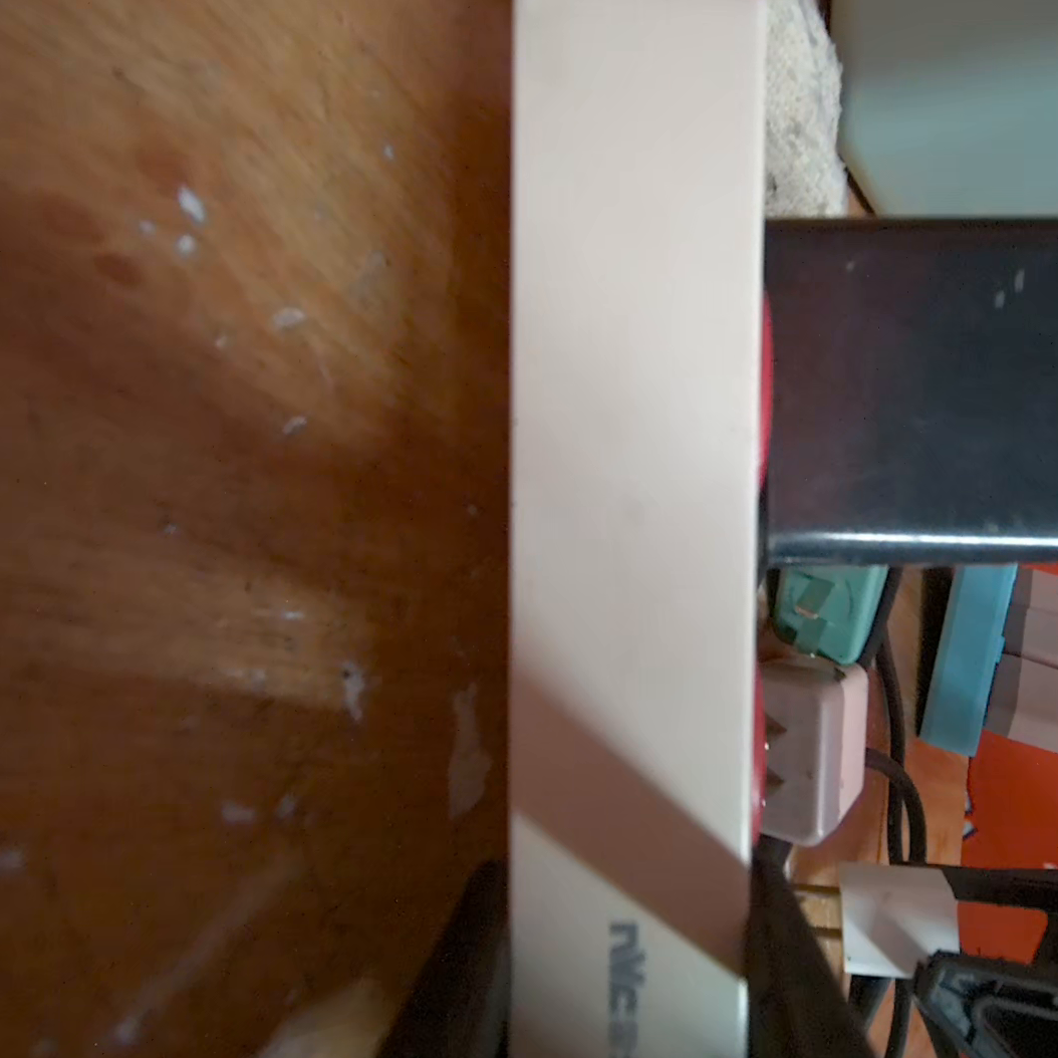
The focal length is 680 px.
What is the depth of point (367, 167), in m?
0.079
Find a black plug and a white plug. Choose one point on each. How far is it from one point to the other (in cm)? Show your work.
Black plug: pixel (937, 388), depth ≈ 9.6 cm
White plug: pixel (888, 919), depth ≈ 22.1 cm
Offset in the image plane ≈ 14.8 cm
Depth offset = 22.1 − 9.6 = 12.5 cm
Total distance = √(offset in the image plane² + depth offset²) = √(14.8² + 12.5²) = 19.4 cm
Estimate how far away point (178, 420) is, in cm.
6.5
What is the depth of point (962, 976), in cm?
21.2
